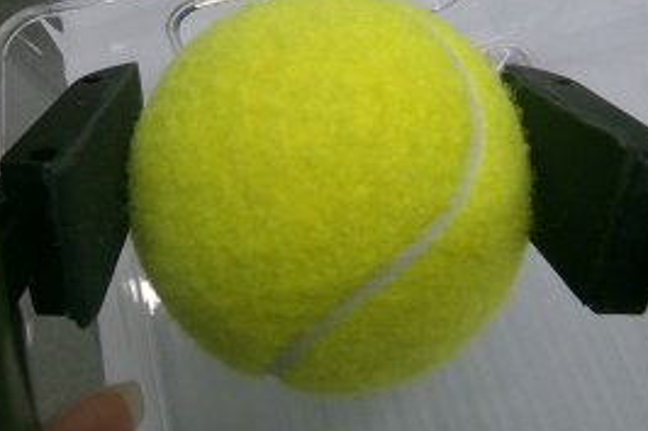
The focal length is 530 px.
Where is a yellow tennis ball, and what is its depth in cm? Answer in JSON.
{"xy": [332, 188], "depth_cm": 7.7}
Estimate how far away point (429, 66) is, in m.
0.086
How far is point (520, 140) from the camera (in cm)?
9.3
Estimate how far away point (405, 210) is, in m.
0.077
